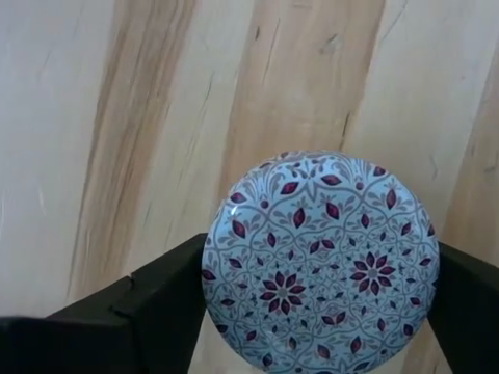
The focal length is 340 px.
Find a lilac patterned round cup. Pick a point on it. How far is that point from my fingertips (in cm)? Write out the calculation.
Where the fingertips would meet: pixel (313, 249), depth ≈ 11.0 cm
Lilac patterned round cup: pixel (319, 265), depth ≈ 8.2 cm
Ahead = object depth - fingertip depth = 8.2 - 11.0 = -2.8 cm
Right of the fingertips ≈ -0.1 cm
Down from the fingertips ≈ -0.1 cm
Distance = √(ahead² + right² + down²) = √((-2.8)² + (-0.1)² + (-0.1)²) = 2.8 cm
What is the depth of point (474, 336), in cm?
7.6
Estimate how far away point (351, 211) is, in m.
0.080
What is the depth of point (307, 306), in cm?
8.4
